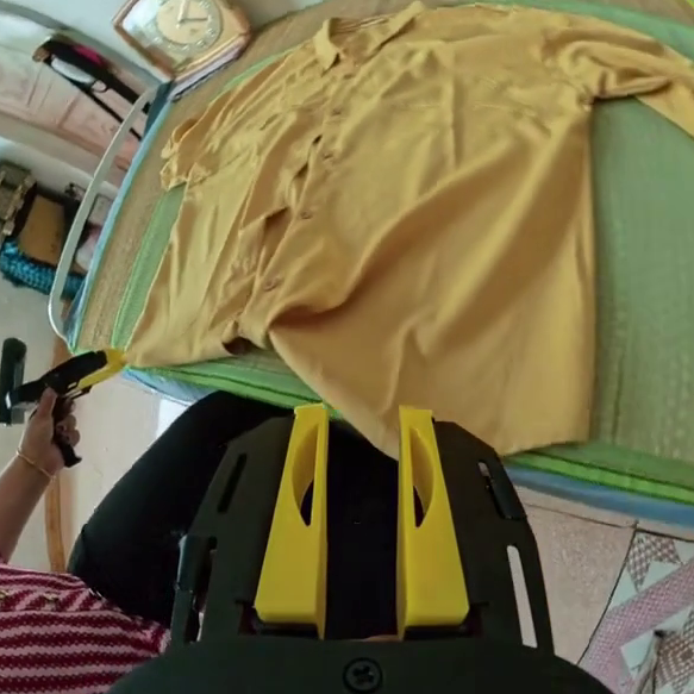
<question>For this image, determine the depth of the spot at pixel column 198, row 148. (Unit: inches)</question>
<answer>roughly 24.0 in</answer>
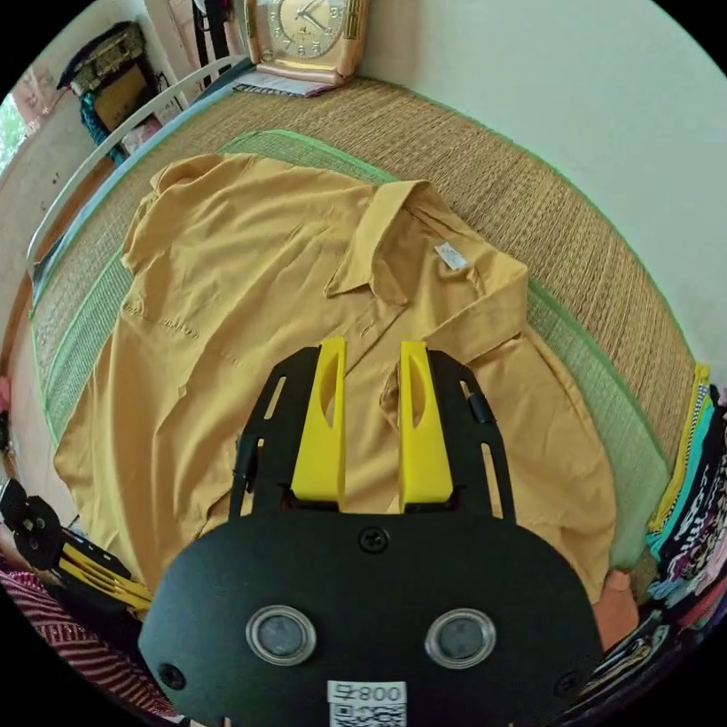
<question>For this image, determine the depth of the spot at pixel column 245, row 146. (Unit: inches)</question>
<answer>roughly 13.3 in</answer>
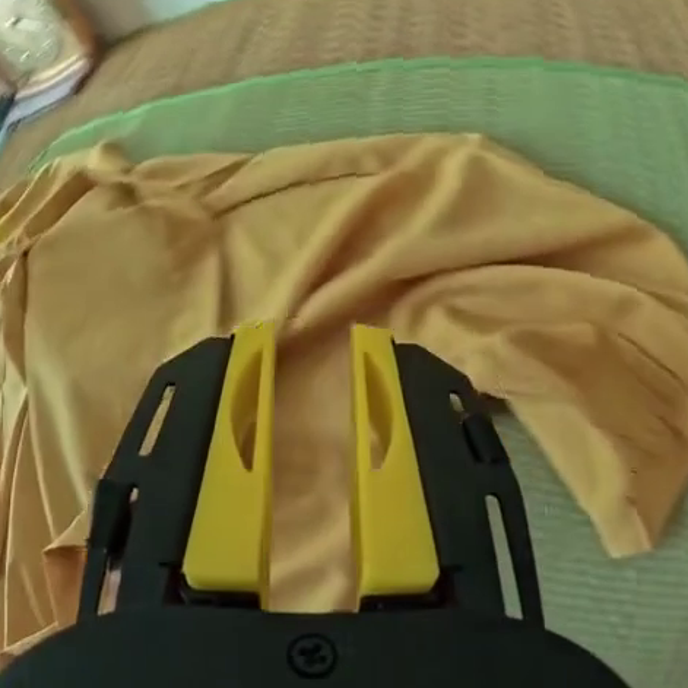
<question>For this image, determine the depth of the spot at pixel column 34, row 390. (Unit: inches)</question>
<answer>roughly 13.3 in</answer>
